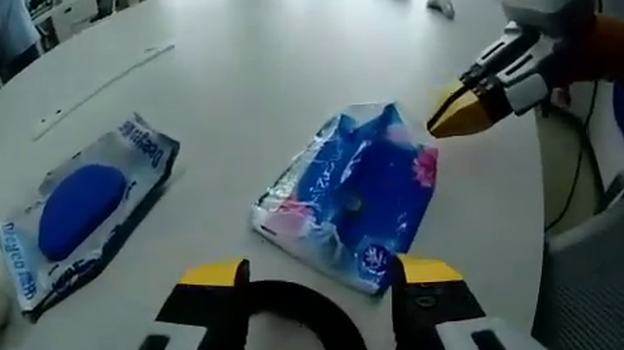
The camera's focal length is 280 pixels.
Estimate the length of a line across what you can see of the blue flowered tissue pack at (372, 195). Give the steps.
Actual size ~ 10.2 cm
Edge pixels: (299, 154), (420, 222)
Size in pixels = sqrt((420 - 299)**2 + (222 - 154)**2) = 139 px
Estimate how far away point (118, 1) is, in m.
2.53
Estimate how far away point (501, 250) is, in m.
0.17
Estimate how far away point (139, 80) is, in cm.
34.1
